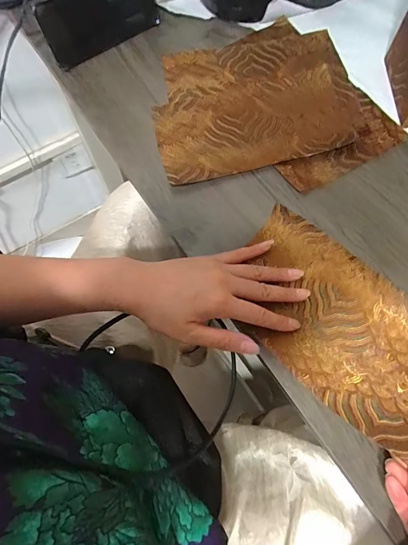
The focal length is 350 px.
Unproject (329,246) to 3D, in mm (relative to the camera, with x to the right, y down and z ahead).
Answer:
(133, -27, 374)

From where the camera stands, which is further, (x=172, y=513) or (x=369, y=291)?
(x=369, y=291)

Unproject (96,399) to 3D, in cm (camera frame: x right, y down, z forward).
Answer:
(-9.1, 10.7, 30.0)

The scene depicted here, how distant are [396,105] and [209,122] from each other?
0.788 ft

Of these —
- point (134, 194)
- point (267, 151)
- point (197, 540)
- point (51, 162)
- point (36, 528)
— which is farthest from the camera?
point (51, 162)

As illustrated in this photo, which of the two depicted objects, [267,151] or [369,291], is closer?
[369,291]

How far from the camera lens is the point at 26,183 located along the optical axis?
0.91 metres

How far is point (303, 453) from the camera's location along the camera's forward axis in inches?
16.18

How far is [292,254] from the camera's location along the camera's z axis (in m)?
0.39

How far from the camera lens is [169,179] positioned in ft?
1.37

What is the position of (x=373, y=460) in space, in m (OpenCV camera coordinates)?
(0.150, 0.166, 0.313)

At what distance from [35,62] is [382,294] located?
0.73 metres

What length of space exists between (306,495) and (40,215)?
940 millimetres

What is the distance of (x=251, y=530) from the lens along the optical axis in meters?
0.38

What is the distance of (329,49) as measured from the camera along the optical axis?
1.622ft

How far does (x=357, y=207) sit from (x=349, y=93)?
0.553 feet

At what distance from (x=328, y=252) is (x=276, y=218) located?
2.63 inches

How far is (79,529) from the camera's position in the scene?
20.3 centimetres

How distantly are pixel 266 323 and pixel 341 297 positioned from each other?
0.09 metres

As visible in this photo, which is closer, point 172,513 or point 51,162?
point 172,513

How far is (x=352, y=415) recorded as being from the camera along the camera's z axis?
32.0 cm

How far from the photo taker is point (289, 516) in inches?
14.68

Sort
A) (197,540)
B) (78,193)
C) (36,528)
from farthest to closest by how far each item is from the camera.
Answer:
(78,193), (197,540), (36,528)
